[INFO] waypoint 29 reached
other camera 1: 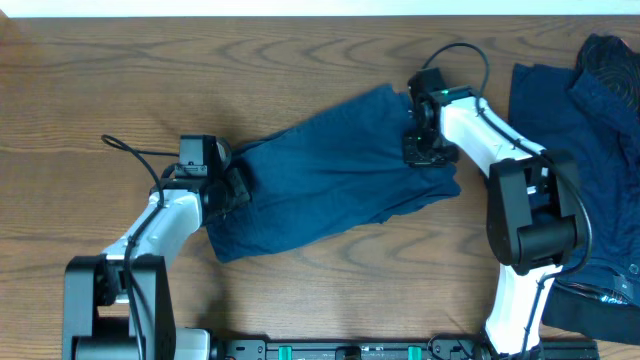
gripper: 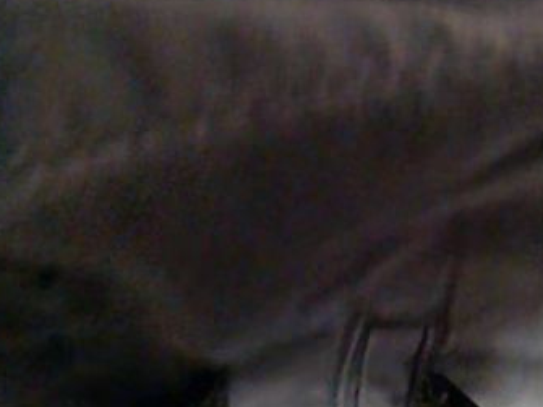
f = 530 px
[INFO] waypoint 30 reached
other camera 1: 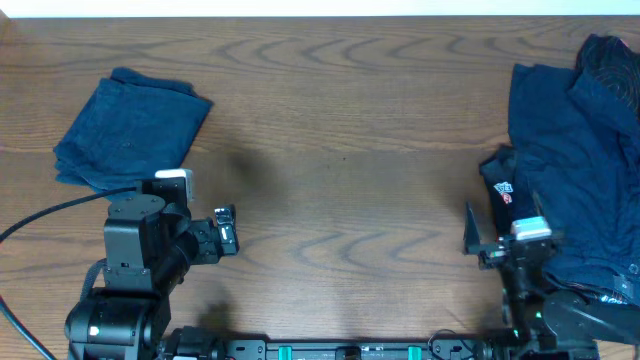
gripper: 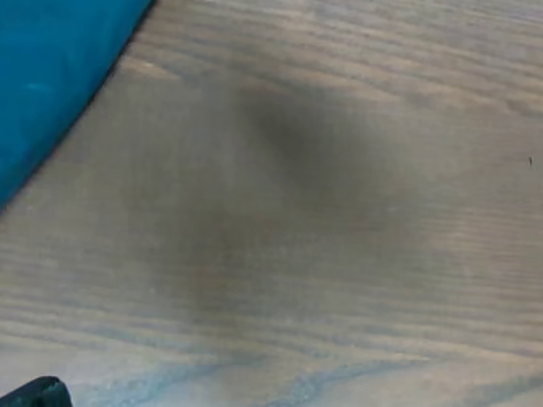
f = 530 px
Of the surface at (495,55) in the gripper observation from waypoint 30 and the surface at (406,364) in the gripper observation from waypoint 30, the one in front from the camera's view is the surface at (406,364) in the gripper observation from waypoint 30.
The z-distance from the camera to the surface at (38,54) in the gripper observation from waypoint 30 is 32.5 cm.
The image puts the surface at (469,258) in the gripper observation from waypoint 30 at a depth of 34.3 cm.
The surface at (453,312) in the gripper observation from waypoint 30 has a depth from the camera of 33.1 cm.
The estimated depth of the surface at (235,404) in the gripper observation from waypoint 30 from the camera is 30.6 cm.
